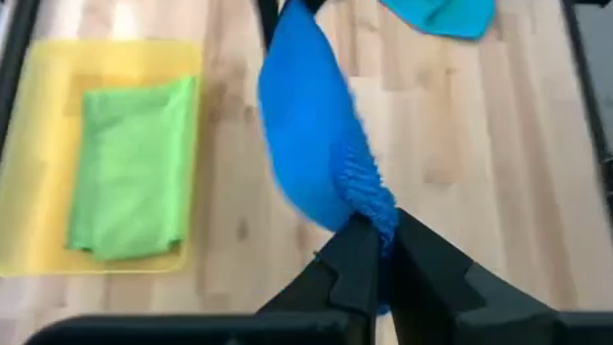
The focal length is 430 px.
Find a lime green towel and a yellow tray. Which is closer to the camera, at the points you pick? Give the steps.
Lime green towel: pixel (129, 219), depth ≈ 45.9 cm
Yellow tray: pixel (69, 67), depth ≈ 52.5 cm
Comparison: 45.9 < 52.5
Answer: lime green towel
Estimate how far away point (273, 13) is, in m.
0.278
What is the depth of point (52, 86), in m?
0.516
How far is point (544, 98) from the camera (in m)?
0.573
